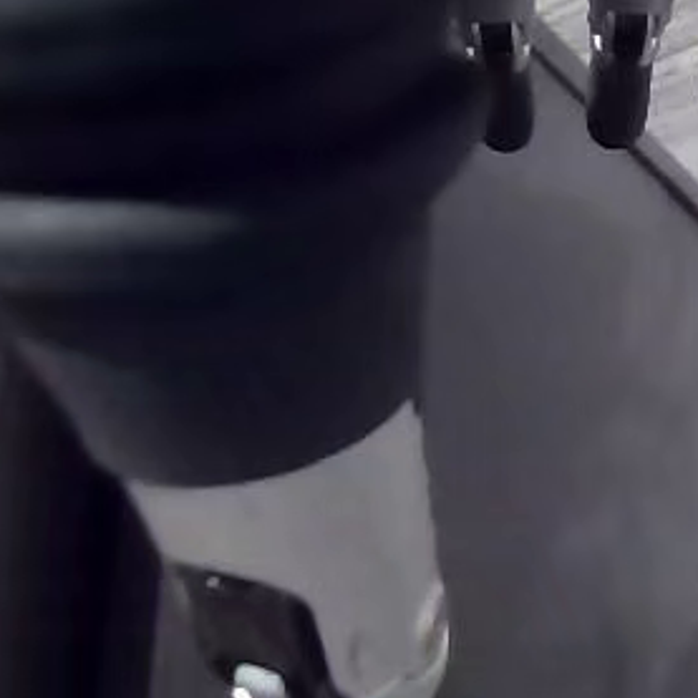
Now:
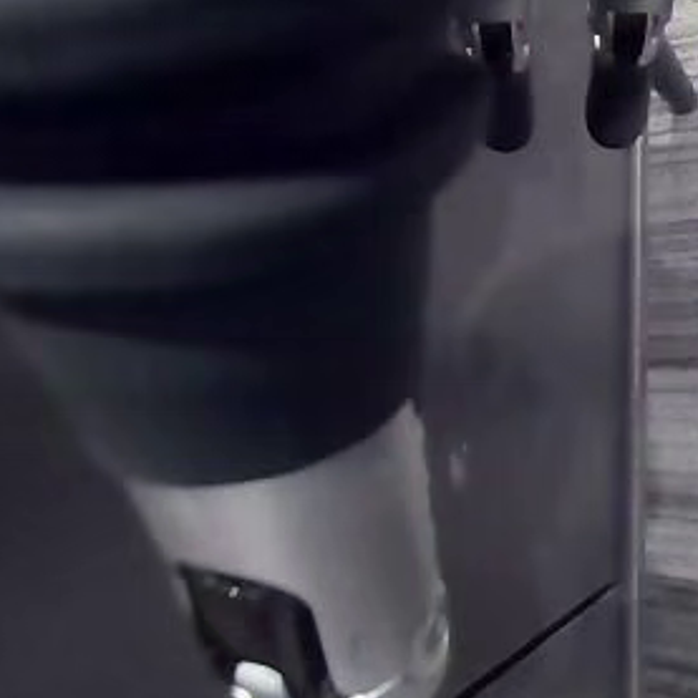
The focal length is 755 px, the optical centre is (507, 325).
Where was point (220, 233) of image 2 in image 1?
on the gripper
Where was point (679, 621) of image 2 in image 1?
out of view
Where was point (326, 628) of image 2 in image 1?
on the gripper
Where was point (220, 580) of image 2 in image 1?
on the gripper
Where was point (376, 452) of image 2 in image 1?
on the gripper
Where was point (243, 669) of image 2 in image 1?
on the gripper
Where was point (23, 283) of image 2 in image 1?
on the gripper
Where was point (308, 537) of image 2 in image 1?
on the gripper
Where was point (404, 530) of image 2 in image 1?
on the gripper
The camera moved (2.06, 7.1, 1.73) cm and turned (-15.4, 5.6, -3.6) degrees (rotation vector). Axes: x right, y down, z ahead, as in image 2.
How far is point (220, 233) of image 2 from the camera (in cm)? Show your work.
Match in image 1: it moves with the camera, so can't triangulate
Estimated depth ~ 4.9 cm
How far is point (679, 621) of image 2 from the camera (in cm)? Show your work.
Match in image 1: out of view, so can't triangulate
Estimated depth ~ 60.3 cm
